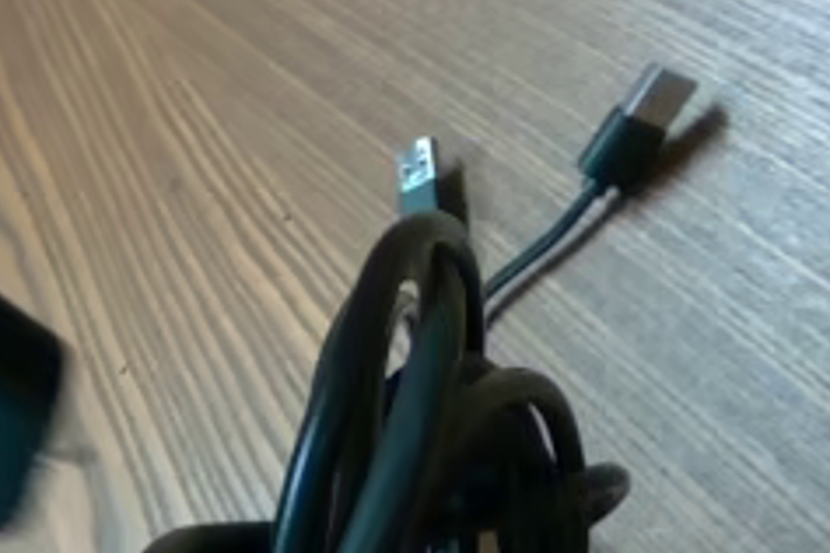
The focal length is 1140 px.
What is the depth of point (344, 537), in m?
0.084
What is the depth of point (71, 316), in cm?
43.8
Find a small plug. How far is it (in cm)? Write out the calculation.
Pixel: (639, 124)
Edges: (600, 188), (675, 74)
Size in the image = √((675 − 600)² + (188 − 74)²) = 136 px
Real size ≈ 3.1 cm
Distance from the camera = focal length × real size ÷ size in the image = 1140 × 3.1 ÷ 136 = 26.0 cm
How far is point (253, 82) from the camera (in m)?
0.389
